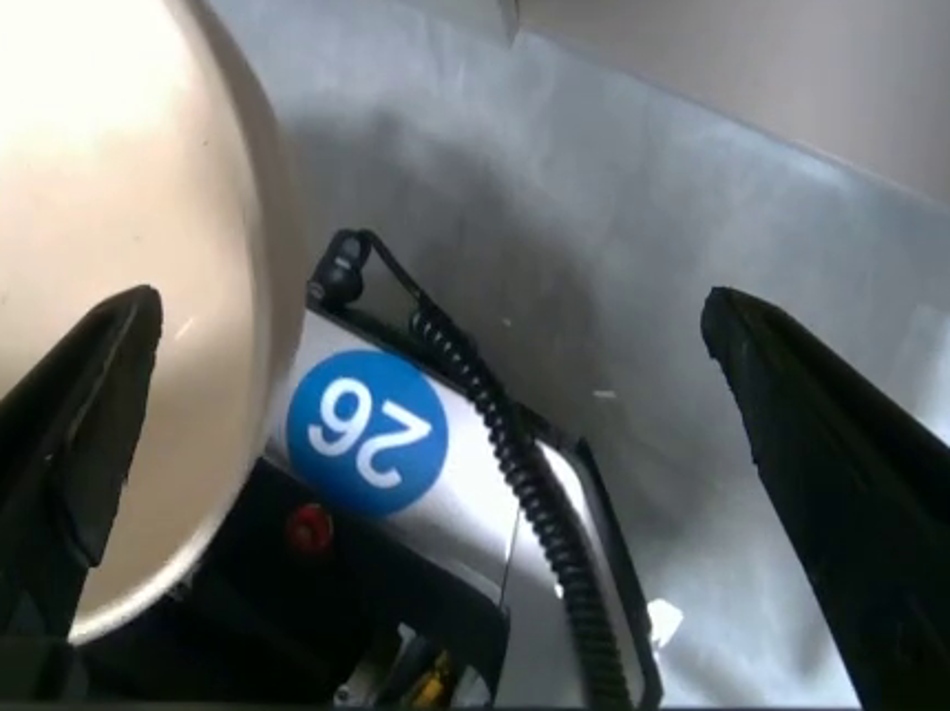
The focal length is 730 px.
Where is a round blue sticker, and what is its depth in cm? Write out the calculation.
Location: (370, 438)
Edge pixels: (309, 373), (424, 488)
Span in the image = sqrt((424 - 309)^2 + (488 - 373)^2) = 163 px
Actual span: about 9.5 cm
Depth = focal length * actual span / span in the image = 730 * 9.5 / 163 = 42.5 cm
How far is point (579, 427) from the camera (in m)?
0.638
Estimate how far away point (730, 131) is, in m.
0.589
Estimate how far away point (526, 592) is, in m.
0.413
